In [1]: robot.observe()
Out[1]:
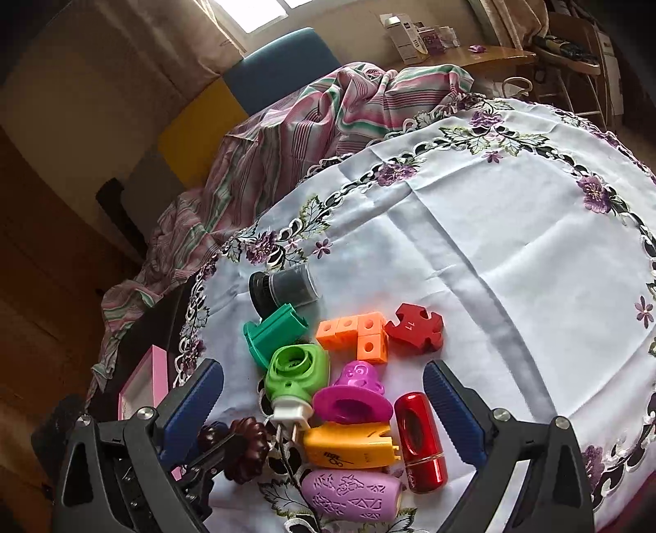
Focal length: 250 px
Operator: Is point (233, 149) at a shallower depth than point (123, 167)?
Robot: yes
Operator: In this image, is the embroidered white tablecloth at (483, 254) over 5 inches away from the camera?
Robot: yes
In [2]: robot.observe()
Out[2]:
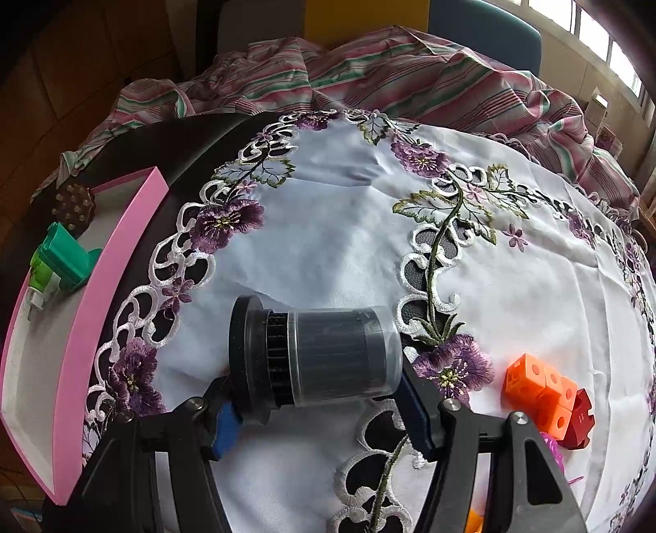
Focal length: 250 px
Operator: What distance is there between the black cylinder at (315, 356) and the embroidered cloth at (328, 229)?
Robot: 4.3 inches
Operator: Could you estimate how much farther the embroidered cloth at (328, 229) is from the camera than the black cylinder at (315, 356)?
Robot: 3.4 inches
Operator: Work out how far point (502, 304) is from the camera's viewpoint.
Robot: 5.7 inches
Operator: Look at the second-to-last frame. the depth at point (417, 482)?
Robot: 4.4 inches
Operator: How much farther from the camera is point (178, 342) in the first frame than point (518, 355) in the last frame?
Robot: 9.9 inches
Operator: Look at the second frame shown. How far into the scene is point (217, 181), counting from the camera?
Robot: 8.1 inches
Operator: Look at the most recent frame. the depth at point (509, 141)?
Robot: 9.7 inches
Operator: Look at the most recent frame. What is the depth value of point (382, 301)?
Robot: 5.8 inches
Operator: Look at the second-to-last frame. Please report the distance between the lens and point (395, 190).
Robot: 11.8 inches
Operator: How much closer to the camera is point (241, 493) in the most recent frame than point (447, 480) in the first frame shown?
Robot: 0.9 inches
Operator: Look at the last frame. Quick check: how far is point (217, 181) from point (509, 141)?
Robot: 15.4 inches
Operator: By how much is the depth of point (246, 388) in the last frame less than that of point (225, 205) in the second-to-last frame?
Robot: 22.1 inches
